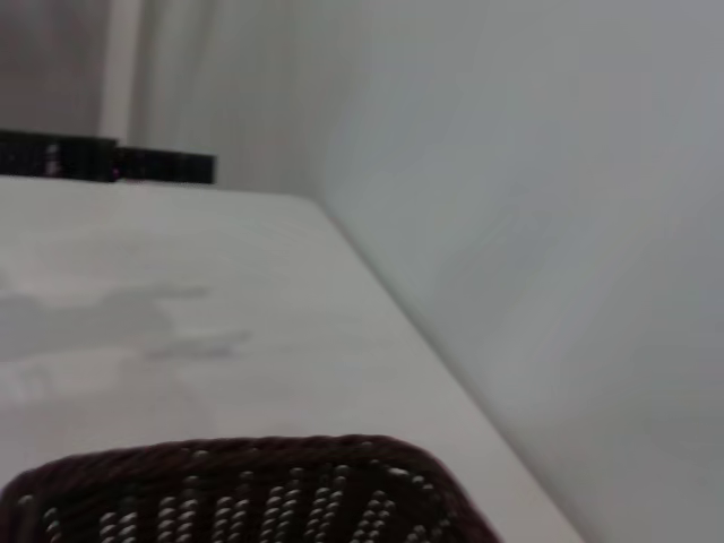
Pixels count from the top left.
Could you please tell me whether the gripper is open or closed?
I can't tell; no gripper is clearly visible.
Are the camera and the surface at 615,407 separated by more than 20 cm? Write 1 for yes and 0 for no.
1
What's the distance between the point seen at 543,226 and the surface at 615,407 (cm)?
13.4 cm
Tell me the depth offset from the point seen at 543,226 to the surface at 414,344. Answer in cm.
8.7 cm
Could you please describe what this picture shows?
A dark woven basket sits at the near edge of a white surface beside a plain pale panel, with a dark bar-like object farther back on the left.
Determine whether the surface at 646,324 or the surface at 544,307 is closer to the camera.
the surface at 646,324
